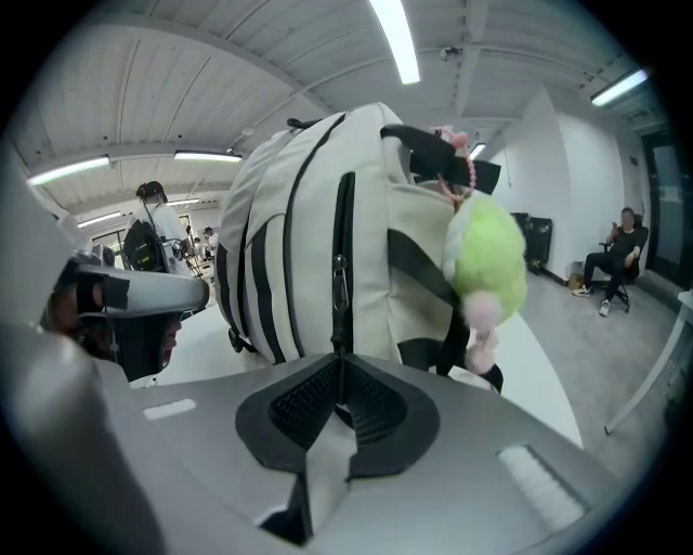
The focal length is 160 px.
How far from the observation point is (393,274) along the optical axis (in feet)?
0.360

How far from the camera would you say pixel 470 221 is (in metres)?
0.081

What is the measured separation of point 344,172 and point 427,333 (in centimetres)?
14.2

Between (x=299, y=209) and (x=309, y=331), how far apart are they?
10.0cm

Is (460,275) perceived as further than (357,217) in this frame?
No

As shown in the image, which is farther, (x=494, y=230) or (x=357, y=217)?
(x=357, y=217)

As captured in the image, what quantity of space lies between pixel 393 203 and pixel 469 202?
0.056m

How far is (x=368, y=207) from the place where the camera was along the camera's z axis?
0.365 ft

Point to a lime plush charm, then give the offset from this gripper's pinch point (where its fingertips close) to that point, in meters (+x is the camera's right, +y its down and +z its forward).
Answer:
(486, 255), offset (0.085, -0.064, -0.034)

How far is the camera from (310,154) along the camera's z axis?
6.12 inches

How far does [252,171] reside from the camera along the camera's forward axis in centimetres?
20.3

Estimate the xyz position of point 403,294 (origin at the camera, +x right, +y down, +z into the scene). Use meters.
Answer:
(0.041, 0.014, 0.110)

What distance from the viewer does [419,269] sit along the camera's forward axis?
10.1 cm

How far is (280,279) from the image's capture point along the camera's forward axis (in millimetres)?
126

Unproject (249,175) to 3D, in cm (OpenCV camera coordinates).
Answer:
(-14.3, -15.0, 20.3)

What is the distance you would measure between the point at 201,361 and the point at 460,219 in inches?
15.67

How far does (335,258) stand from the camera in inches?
4.49

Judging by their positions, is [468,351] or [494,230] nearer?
[494,230]
